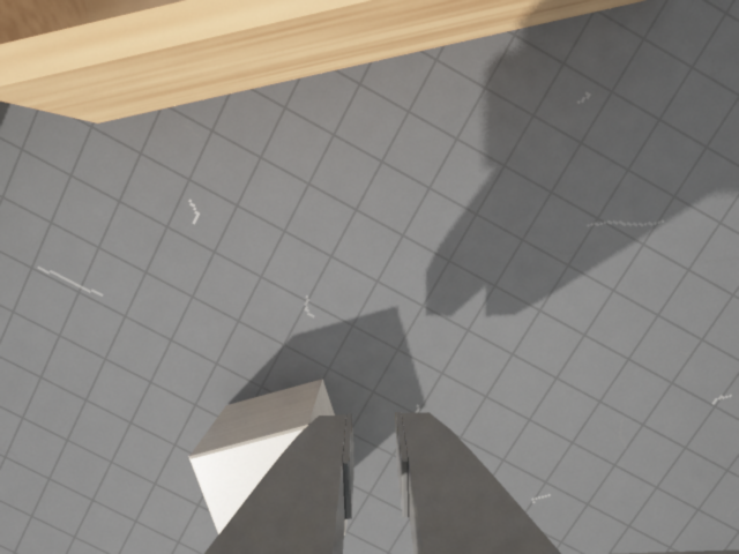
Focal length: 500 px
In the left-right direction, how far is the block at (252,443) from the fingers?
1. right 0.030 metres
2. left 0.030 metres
2.
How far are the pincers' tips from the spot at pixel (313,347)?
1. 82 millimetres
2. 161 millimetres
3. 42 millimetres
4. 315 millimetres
3.
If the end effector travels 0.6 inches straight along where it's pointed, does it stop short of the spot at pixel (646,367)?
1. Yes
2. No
1.
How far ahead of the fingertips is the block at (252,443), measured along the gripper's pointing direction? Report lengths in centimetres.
0.5 centimetres.
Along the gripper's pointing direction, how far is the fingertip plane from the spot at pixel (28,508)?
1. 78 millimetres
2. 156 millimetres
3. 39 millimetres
3.
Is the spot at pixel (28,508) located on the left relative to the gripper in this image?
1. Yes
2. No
1.
